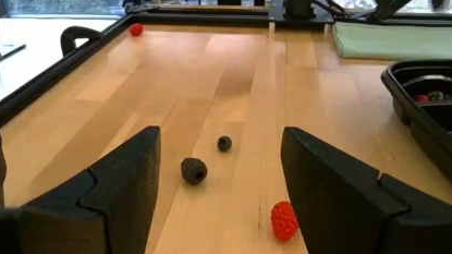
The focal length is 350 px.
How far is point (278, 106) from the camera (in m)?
0.472
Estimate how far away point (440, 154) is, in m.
0.320
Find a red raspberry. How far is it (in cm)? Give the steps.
Position in the image: (283, 219)
Edge pixels: (280, 202), (288, 239)
Size in the image = √((288 - 280)² + (239 - 202)²) = 38 px
Real size ≈ 2.9 cm
Distance = focal length · real size / size in the image = 350 · 2.9 / 38 = 26.7 cm
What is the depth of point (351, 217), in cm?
6.9
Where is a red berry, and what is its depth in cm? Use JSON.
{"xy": [136, 28], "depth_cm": 76.7}
